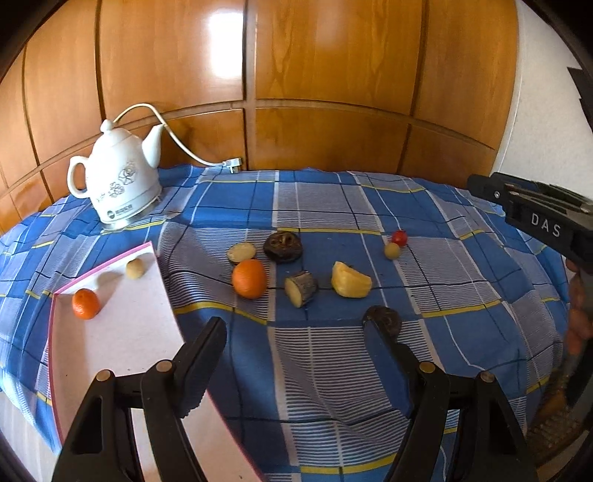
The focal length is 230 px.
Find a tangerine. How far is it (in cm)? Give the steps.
Pixel: (250, 280)
Endpoints: (249, 259), (249, 298)
Span in the image = 298 - 259 = 39 px
Actual span ≈ 4.1 cm
Depth = focal length * actual span / span in the image = 230 * 4.1 / 39 = 24.2 cm
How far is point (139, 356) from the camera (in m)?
0.18
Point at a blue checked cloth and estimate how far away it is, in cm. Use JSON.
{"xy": [478, 293], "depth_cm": 26.0}
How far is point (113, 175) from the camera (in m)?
0.27
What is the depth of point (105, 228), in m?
0.33
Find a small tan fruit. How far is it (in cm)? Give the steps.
Pixel: (348, 283)
Endpoints: (332, 273), (368, 293)
Span in the image = sqrt((368 - 332)^2 + (293 - 273)^2) = 41 px
Actual span ≈ 4.7 cm
Depth = focal length * actual span / span in the image = 230 * 4.7 / 41 = 26.4 cm
